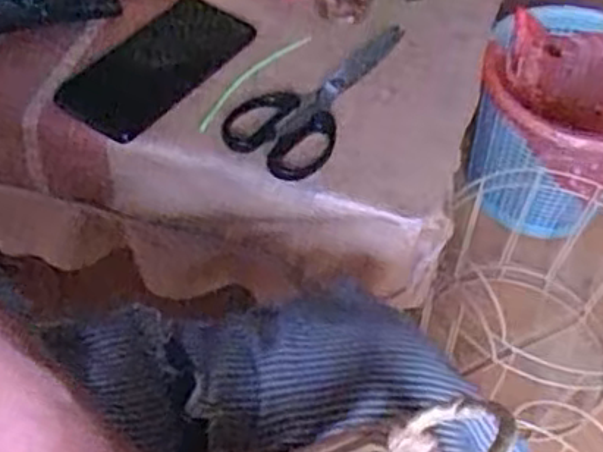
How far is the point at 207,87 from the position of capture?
65.9cm

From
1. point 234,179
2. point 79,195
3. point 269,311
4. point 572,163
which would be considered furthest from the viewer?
point 572,163

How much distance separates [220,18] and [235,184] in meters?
0.18

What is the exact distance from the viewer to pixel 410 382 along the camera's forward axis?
46.4 cm

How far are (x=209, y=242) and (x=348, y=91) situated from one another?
6.33 inches

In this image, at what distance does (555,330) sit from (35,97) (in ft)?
2.33

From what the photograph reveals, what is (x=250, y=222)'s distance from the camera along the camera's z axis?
64.4 cm

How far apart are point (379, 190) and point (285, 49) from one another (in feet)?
0.52

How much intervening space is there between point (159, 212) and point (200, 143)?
0.245 feet

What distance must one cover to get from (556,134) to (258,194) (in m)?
0.49

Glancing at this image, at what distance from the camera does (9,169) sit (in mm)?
678

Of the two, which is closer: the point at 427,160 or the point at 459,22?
the point at 427,160

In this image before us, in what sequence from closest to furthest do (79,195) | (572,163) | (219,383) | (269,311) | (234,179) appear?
(219,383) → (269,311) → (234,179) → (79,195) → (572,163)

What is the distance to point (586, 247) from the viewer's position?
3.917 feet

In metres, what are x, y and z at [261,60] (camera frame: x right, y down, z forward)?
(-0.032, -0.132, 0.685)

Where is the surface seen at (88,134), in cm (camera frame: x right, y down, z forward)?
(-15.6, -6.7, 62.3)

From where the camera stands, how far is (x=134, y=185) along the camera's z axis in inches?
25.49

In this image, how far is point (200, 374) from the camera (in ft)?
1.46

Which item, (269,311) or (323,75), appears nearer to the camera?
(269,311)

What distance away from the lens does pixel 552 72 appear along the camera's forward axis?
3.746ft

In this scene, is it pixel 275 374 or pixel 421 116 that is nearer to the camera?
pixel 275 374

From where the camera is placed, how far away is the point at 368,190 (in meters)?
0.60

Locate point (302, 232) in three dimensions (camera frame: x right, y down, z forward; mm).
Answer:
(1, 5, 636)
